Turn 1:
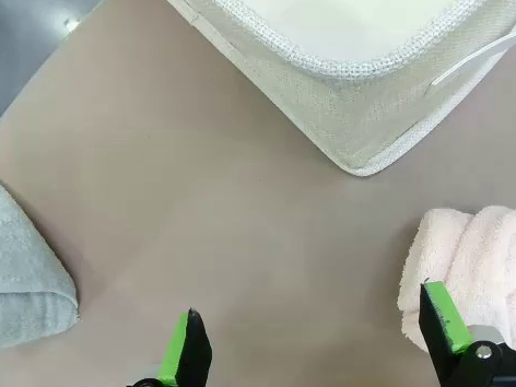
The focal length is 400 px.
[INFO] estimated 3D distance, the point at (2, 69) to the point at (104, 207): 183.4 centimetres
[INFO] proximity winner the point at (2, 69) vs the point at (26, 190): The point at (26, 190)
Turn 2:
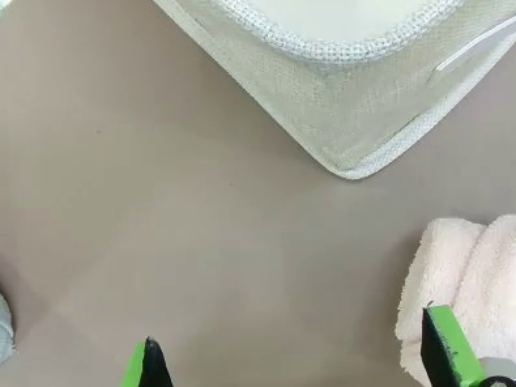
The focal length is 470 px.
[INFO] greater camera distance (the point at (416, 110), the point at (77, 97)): The point at (77, 97)
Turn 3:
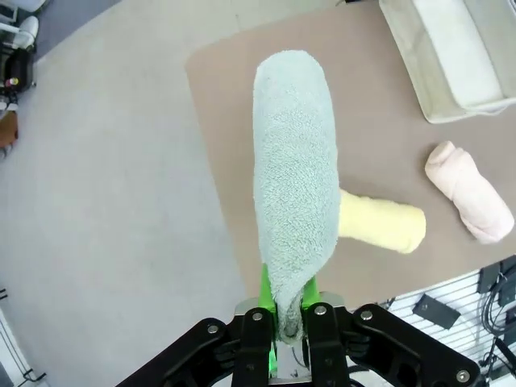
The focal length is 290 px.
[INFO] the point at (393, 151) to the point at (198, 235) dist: 125.8 centimetres
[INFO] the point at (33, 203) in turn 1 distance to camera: 30.9 centimetres
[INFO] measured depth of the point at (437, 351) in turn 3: 7.4 centimetres
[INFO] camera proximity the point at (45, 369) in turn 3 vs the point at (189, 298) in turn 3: The point at (189, 298) in turn 3
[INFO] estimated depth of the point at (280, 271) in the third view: 12.5 centimetres
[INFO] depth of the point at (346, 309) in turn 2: 23.9 centimetres
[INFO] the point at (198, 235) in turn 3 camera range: 157.4 centimetres
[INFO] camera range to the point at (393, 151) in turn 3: 49.3 centimetres
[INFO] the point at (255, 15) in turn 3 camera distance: 133.4 centimetres
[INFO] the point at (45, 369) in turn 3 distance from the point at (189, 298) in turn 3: 246.5 centimetres
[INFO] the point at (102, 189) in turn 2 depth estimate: 27.3 centimetres
